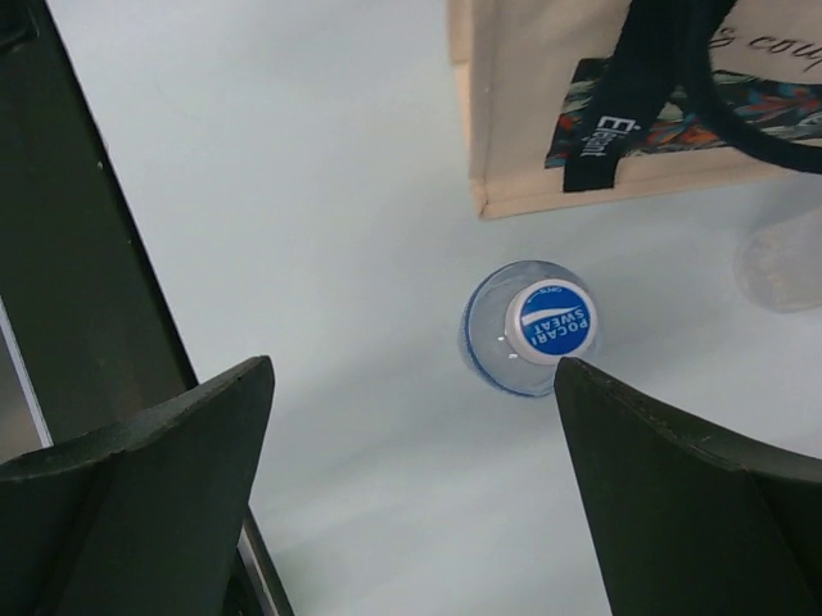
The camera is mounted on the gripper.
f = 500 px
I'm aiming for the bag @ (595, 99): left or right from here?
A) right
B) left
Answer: A)
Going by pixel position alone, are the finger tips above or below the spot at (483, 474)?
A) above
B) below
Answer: A)
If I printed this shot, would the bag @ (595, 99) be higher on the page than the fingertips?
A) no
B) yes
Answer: B)
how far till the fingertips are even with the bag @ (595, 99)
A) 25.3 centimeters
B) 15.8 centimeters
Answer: B)
